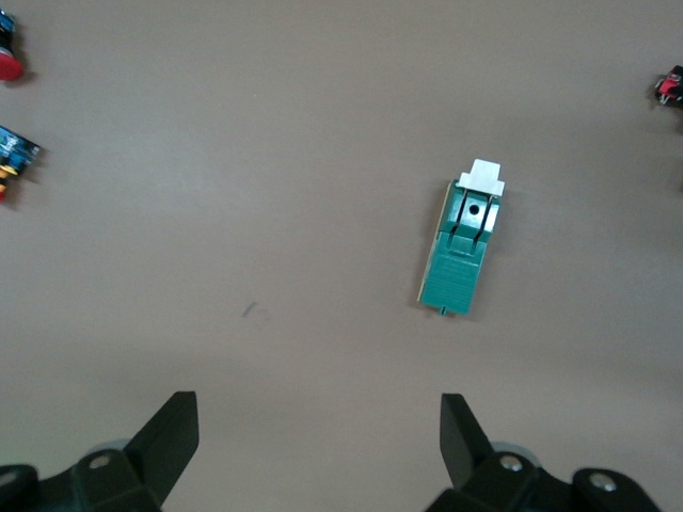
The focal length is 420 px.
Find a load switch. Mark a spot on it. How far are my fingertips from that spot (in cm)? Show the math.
Where the fingertips would meet: at (318, 416), depth ≈ 16.4 cm
Load switch: at (461, 250), depth ≈ 36.9 cm
Forward = object depth - fingertip depth = 36.9 - 16.4 = 20.5 cm
Right of the fingertips ≈ 11.4 cm
Down from the fingertips ≈ -7.2 cm
Straight-line distance = sqrt(forward^2 + right^2 + down^2) = sqrt(20.5^2 + 11.4^2 + (-7.2)^2) = 24.5 cm
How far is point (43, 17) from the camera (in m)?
0.447
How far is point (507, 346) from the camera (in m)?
0.394
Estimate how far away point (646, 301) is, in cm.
38.8
